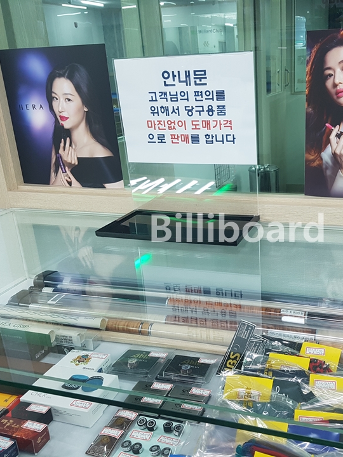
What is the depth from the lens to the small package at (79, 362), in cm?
79.1
